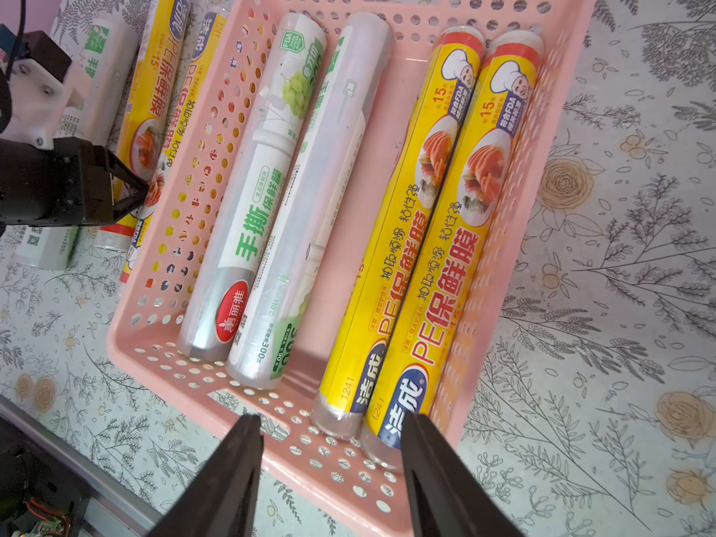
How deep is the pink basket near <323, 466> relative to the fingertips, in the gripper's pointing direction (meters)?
0.055 m.
